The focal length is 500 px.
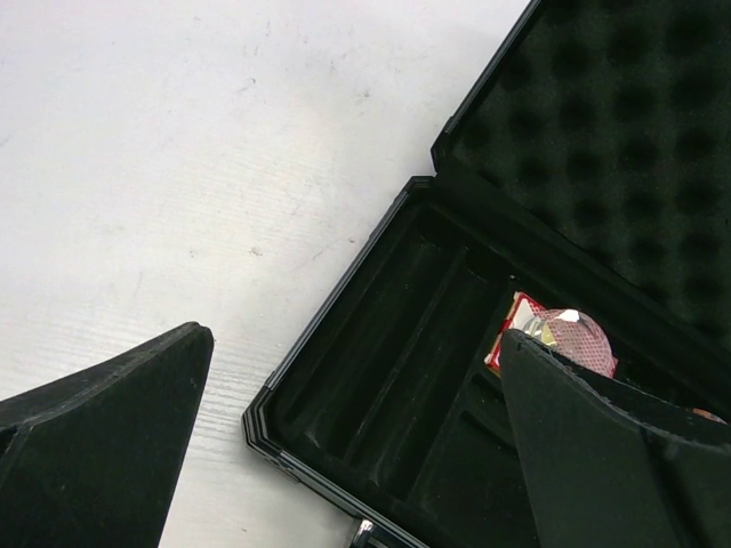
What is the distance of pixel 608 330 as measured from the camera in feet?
1.18

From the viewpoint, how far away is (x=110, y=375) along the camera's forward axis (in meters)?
0.10

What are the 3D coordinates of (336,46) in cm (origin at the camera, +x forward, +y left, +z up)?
(44.1, 2.6, 20.3)

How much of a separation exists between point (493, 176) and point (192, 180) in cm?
21.5

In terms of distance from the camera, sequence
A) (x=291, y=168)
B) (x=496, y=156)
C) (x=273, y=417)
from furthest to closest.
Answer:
(x=291, y=168) > (x=496, y=156) > (x=273, y=417)

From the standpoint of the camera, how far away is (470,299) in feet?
1.19

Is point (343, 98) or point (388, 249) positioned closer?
point (388, 249)

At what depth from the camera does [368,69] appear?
17.36 inches

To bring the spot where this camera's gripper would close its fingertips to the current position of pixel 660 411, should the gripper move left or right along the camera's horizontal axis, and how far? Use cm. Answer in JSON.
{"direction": "right", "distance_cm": 5.4}

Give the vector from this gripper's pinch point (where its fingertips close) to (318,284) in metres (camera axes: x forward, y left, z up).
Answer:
(0.200, 0.029, 0.011)

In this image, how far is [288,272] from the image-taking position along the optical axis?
1.135ft

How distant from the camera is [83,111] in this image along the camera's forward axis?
13.74 inches

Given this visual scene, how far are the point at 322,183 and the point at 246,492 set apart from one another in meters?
0.22

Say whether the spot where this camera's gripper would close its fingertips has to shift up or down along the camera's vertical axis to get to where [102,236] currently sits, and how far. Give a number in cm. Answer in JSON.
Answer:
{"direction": "up", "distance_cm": 4.3}

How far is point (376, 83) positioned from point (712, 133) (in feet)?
0.85

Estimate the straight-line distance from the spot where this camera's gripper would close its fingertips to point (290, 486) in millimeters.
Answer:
185

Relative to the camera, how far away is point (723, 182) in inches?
12.84

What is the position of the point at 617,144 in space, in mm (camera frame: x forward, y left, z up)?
(332, -171, 88)

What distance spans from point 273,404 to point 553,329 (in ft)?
0.67

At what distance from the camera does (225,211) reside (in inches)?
13.79

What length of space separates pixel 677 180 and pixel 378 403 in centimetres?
25.1

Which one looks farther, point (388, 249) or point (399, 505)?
point (388, 249)

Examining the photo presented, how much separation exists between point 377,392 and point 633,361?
201mm

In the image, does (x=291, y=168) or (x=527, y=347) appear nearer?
(x=527, y=347)

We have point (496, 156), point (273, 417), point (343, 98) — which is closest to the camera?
point (273, 417)

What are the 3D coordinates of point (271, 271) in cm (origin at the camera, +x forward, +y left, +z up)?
(34.3, 6.5, 0.2)

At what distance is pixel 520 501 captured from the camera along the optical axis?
0.32 meters
